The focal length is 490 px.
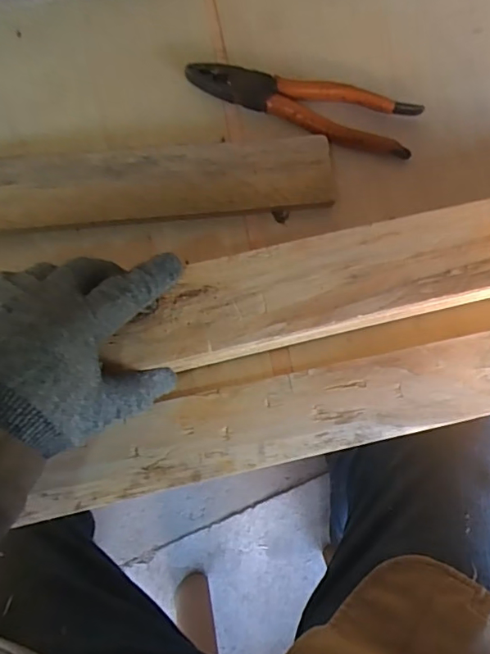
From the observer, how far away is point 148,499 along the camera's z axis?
3.082ft

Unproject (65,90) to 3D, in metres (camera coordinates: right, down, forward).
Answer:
(-0.153, -0.202, 0.421)

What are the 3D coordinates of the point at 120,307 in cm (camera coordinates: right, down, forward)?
(-7.3, -1.1, 28.9)

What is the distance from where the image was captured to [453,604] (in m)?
0.38

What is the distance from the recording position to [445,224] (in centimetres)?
34.6

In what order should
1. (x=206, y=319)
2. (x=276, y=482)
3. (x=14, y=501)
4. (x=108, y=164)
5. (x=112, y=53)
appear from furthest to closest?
(x=276, y=482)
(x=112, y=53)
(x=108, y=164)
(x=206, y=319)
(x=14, y=501)

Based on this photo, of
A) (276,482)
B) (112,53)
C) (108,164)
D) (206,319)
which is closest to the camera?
(206,319)

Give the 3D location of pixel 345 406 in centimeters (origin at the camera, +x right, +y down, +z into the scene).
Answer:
(7.3, 5.8, 35.9)

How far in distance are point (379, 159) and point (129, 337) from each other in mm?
257

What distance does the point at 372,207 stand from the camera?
410mm

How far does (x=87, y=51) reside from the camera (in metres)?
0.43

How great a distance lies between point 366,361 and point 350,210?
129mm

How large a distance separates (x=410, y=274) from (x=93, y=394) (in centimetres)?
22.1

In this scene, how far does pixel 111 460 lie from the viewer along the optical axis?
13.56 inches

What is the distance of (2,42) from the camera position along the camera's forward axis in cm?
42.4

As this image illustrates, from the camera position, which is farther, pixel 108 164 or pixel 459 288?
pixel 108 164

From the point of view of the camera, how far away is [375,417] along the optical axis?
1.175 feet

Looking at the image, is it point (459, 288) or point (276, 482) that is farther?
point (276, 482)

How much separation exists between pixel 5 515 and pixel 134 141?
0.971 ft

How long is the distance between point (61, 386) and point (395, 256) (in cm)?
22.9

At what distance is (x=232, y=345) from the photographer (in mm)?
323

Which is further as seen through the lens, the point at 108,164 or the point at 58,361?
the point at 108,164

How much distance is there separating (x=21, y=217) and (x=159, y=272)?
151 millimetres
